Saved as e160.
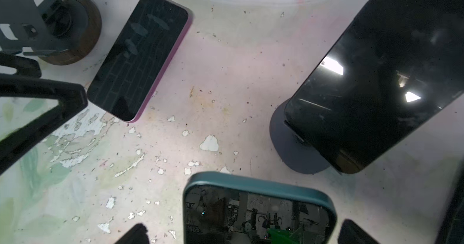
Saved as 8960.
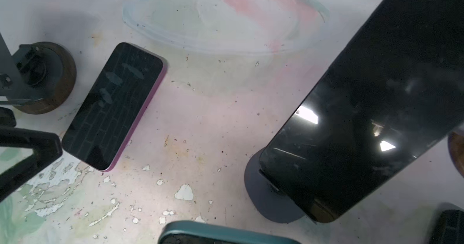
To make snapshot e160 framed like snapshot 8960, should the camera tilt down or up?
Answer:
Up.
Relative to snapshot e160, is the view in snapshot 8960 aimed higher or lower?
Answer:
Higher.
